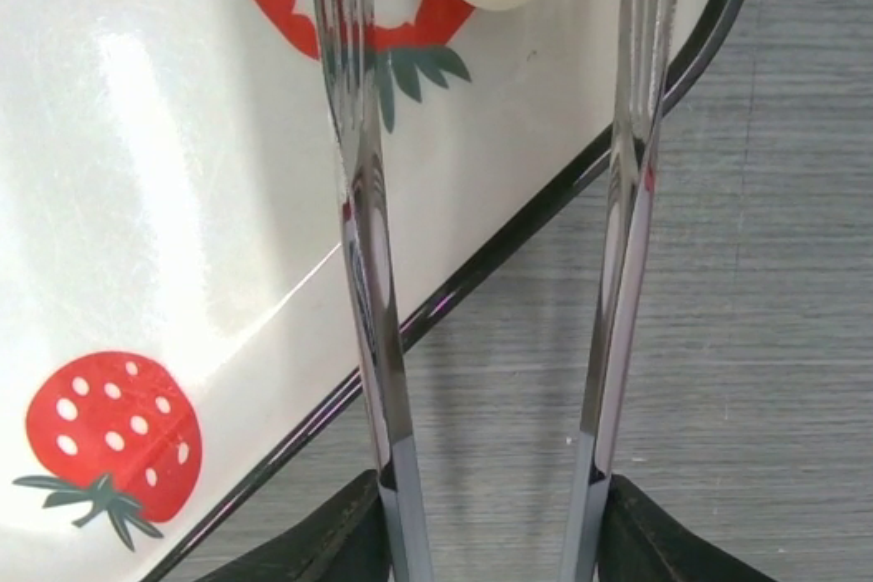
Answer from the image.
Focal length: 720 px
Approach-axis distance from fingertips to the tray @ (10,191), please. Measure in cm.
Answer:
approximately 4.4 cm
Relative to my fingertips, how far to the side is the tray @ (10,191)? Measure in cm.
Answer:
9.8 cm left
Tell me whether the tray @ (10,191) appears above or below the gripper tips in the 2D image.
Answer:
above
